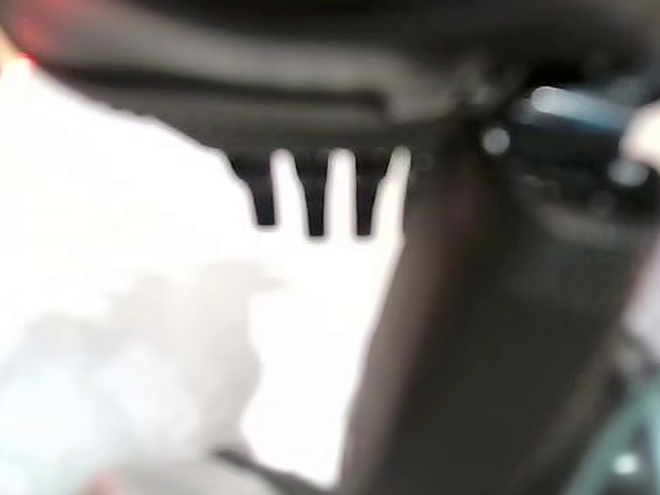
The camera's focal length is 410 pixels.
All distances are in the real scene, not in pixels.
Q: Give me the direct distance from the spot at pixel (393,146) to the spot at pixel (621,426).
A: The distance is about 20 centimetres.
Q: Is the spot at pixel (238,475) or the spot at pixel (379,329) the nearer one?
A: The spot at pixel (379,329).
Q: Work out how much farther the spot at pixel (177,478) lies from the camera than the spot at pixel (621,426) does.
A: By about 4 centimetres.
Q: Which of these two is further from the camera: the spot at pixel (393,146), the spot at pixel (563,461)?
A: My answer is the spot at pixel (563,461).
Q: How far does the spot at pixel (563,180) lie from the point of view of this shot?
A: About 5 centimetres from the camera.
Q: Find the distance between the spot at pixel (563,180) and the spot at pixel (563,461).
A: 21 centimetres
Q: need distance the spot at pixel (238,475) to the spot at pixel (379,329)
A: About 25 centimetres, straight-line.
